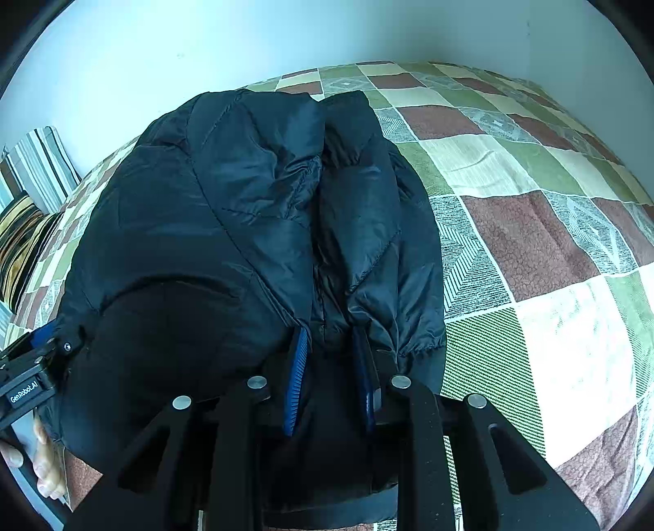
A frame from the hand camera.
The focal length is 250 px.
Prompt: How far back from the lens is the point at <491, 400>?
Response: ~9.3 cm

Prompt: How far back from the lens is the point at <535, 295>?
Response: ~11.6 cm

Prompt: How far back from the lens is the point at <492, 337>?
Response: ~11.1 cm

Prompt: How far back from the lens is the point at <368, 378>?
Response: ~7.6 cm

Prompt: How far back from the lens is the point at <480, 206>?
Response: ~16.7 cm

Prompt: How far back from the lens is the point at <421, 298>?
Response: ~11.8 cm

